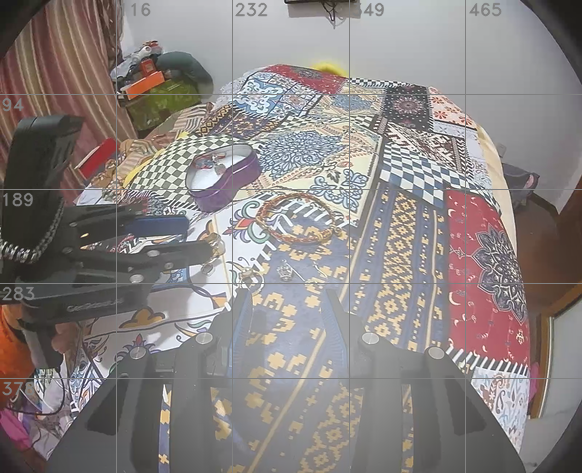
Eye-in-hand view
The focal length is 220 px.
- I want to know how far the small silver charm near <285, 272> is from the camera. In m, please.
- roughly 0.158 metres
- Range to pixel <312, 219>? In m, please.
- roughly 0.195 metres
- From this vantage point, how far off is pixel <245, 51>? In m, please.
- roughly 1.087 metres
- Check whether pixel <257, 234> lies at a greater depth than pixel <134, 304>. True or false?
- true
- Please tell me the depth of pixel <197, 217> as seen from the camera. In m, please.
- roughly 0.264 metres
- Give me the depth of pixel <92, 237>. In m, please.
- roughly 0.131 metres
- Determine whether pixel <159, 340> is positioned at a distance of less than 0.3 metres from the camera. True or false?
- true
